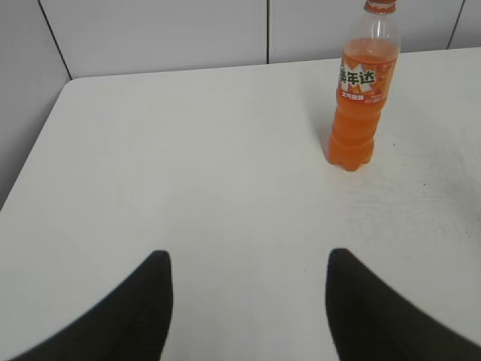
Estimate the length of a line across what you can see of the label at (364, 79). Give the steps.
True size ≈ 5.6 cm
Opposite edges: (339, 77), (389, 82)
Apparent size = √((389 - 339)² + (82 - 77)²) = 50 px
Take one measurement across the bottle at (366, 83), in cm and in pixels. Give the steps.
True size ≈ 5.7 cm
Opposite edges: (339, 76), (388, 89)
Apparent size = √((388 - 339)² + (89 - 76)²) = 51 px
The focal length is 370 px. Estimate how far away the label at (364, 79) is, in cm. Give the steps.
Distance from the camera = focal length × true size / apparent size = 370 × 5.6 / 50 = 41.4 cm
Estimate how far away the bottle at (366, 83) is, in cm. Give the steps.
Distance from the camera = focal length × true size / apparent size = 370 × 5.7 / 51 = 41.4 cm
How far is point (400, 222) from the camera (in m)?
0.43
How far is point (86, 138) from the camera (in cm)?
58.1
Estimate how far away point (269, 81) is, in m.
0.68
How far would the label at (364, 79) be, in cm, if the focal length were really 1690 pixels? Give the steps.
Distance from the camera = focal length × true size / apparent size = 1690 × 5.6 / 50 = 189.3 cm
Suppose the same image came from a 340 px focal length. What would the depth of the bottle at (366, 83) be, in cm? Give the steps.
Distance from the camera = focal length × true size / apparent size = 340 × 5.7 / 51 = 38.0 cm
